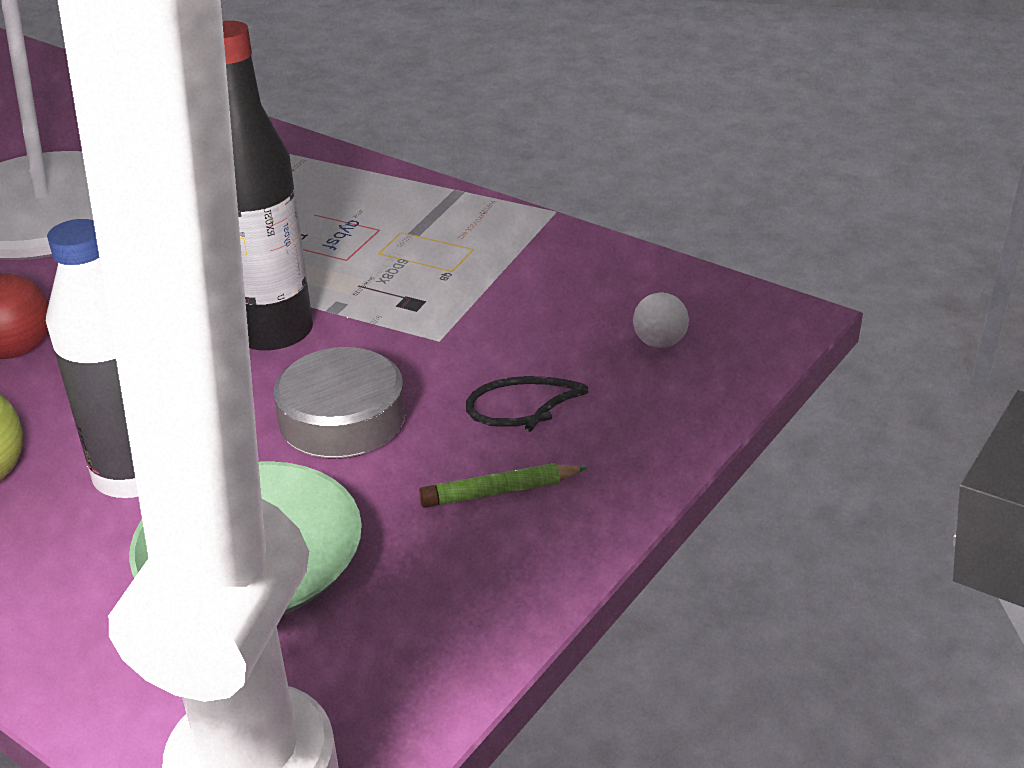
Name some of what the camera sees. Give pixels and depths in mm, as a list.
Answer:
- bottle [264, 209]: 871 mm

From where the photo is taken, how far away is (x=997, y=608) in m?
1.747

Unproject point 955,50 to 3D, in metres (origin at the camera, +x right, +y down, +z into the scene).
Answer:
(1.127, -0.848, 3.266)

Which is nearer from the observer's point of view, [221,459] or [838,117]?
[221,459]

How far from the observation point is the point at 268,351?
0.937 meters

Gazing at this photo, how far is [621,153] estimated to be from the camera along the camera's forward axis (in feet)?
9.351

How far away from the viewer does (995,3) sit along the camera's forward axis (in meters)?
3.437

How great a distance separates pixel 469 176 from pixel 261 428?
197.5 cm

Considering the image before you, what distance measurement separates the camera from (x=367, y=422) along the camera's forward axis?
822 mm

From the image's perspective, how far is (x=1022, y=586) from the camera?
1.337 ft

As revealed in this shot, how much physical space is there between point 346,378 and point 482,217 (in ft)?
0.942

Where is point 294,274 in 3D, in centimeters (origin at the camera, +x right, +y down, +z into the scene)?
(-15.5, -7.8, 91.5)

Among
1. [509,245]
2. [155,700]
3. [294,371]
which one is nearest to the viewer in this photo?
[155,700]

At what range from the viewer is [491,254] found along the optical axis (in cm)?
103.8

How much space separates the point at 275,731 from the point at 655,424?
0.364 meters

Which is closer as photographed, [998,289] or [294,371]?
[294,371]

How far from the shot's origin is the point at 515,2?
360.2 centimetres

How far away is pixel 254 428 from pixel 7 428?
0.367 m
